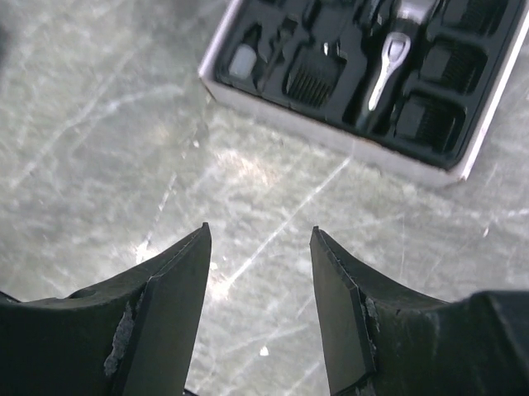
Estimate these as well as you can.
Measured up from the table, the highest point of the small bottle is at 5.3 centimeters.
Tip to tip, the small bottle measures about 6.0 centimeters.
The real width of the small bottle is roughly 2.2 centimeters.
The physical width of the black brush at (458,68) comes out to 5.1 centimeters.
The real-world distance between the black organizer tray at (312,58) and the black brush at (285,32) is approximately 4.0 centimeters.
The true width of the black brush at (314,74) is 4.8 centimeters.
